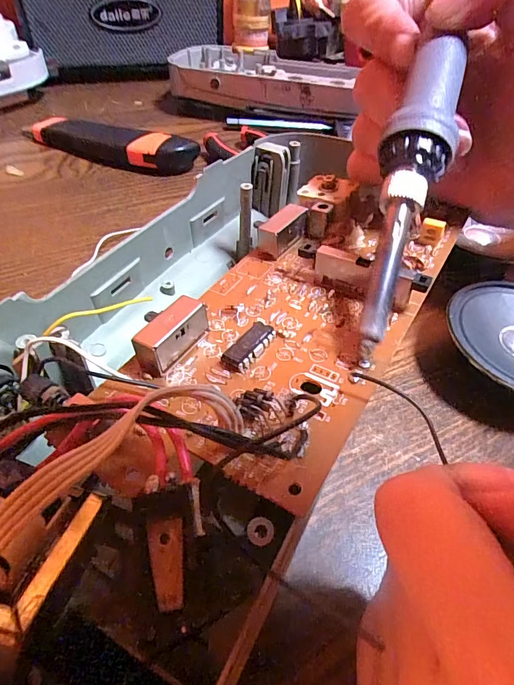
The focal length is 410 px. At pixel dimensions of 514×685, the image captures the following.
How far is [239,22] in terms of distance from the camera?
0.54 metres

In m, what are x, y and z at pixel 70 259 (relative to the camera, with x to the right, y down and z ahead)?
(-0.110, -0.049, 0.242)

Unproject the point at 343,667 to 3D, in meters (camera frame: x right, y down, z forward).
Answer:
(0.025, 0.094, 0.118)

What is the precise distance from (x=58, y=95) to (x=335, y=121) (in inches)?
10.96

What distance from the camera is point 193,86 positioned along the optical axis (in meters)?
0.39

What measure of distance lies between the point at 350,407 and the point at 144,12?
19.43 inches

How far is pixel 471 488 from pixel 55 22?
20.76 inches

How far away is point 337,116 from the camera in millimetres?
386

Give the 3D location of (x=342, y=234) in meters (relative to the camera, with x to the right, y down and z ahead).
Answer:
(0.035, -0.044, 0.167)

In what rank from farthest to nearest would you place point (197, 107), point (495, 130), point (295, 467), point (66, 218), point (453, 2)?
point (197, 107) → point (66, 218) → point (495, 130) → point (453, 2) → point (295, 467)

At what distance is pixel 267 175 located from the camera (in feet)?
0.80

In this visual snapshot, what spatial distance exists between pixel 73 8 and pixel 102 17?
0.03 metres

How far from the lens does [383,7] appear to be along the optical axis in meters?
0.15

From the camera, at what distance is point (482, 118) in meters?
0.15

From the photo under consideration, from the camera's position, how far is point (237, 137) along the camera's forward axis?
1.246 feet

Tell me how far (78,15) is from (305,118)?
0.822 ft

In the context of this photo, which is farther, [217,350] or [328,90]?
[328,90]

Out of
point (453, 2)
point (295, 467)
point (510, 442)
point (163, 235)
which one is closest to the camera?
point (295, 467)

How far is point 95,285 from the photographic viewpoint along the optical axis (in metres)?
0.17

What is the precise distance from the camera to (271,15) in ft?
1.79

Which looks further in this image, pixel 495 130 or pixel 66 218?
pixel 66 218

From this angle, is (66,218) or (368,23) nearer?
(368,23)

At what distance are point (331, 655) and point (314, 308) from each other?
10.5 cm
